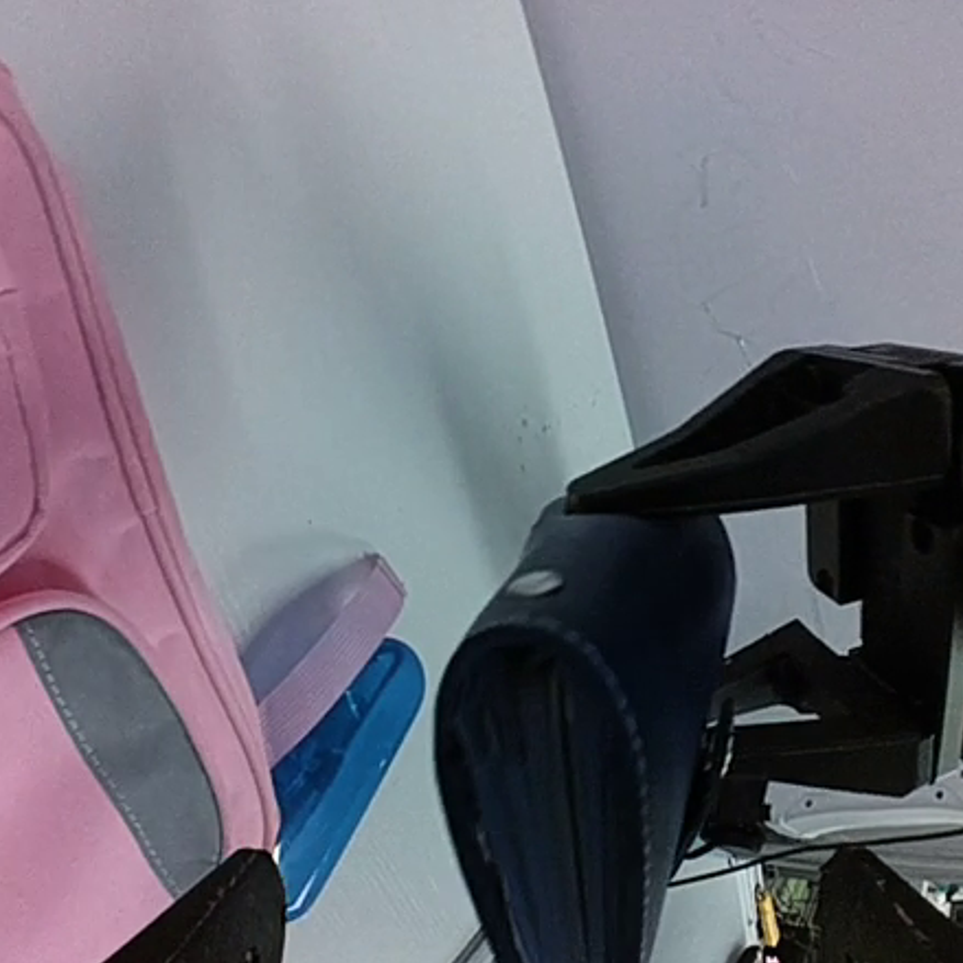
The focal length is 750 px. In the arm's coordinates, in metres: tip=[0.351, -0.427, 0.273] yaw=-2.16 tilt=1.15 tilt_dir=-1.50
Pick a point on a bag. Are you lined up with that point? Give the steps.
Bag: at (75, 755)
Spot straight below the gripper: (562, 888)
Offset right in the image ≈ -0.005 m
Offset up in the image ≈ -0.002 m
Image right, in the arm's axes = (cos(yaw), sin(yaw)) = (cos(-2.16), sin(-2.16)) = (-0.556, -0.831)
Image up, in the arm's axes = (-sin(yaw), cos(yaw)) = (0.831, -0.556)
Move = offset right · image right + offset up · image up = -0.005 · (-0.556, -0.831) + (-0.002) · (0.831, -0.556) = (0.001, 0.005) m
Target = tip + move = (0.351, -0.427) + (0.001, 0.005) = (0.352, -0.422) m
Distance to move = √(0.001² + 0.005²) = 0.005 m
Lined up (within 0.02 m)? 0.005 < 0.02, so yes
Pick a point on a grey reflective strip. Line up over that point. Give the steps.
Grey reflective strip: at (108, 698)
Spot straight below the gripper: (562, 888)
Offset right in the image ≈ 0.005 m, after correcting for the viewing angle (in raw pixels, the point is left of the landing spot)
Offset up in the image ≈ 0.014 m
Image right, in the arm's axes = (cos(yaw), sin(yaw)) = (cos(-2.16), sin(-2.16)) = (-0.556, -0.831)
Image up, in the arm's axes = (-sin(yaw), cos(yaw)) = (0.831, -0.556)
Move = offset right · image right + offset up · image up = 0.005 · (-0.556, -0.831) + 0.014 · (0.831, -0.556) = (0.009, -0.012) m
Target = tip + move = (0.351, -0.427) + (0.009, -0.012) = (0.360, -0.439) m
Distance to move = √(0.009² + (-0.012)²) = 0.015 m
Lined up before moving (within 0.02 m)? 0.015 < 0.02, so yes
